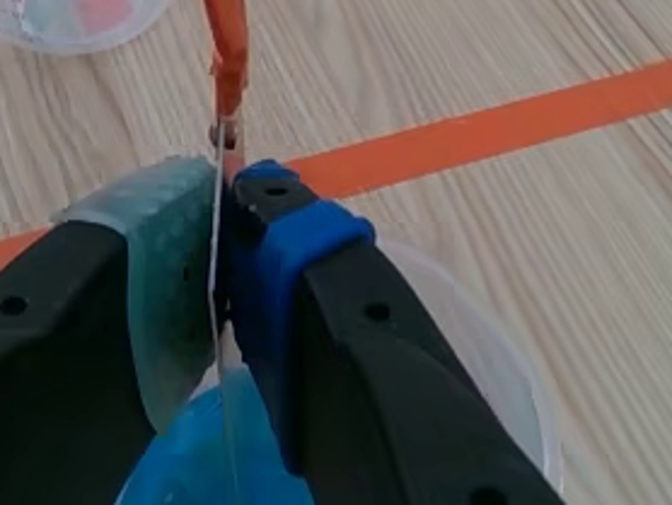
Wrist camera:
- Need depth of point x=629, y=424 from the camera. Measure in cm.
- Approximately 26.9 cm.
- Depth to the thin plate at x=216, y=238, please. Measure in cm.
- Approximately 12.1 cm.
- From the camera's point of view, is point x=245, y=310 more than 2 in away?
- Yep.
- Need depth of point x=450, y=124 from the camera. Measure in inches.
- Approximately 12.9 in.
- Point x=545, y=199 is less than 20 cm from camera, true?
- Nope.
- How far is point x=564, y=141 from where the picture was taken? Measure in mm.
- Approximately 326 mm.
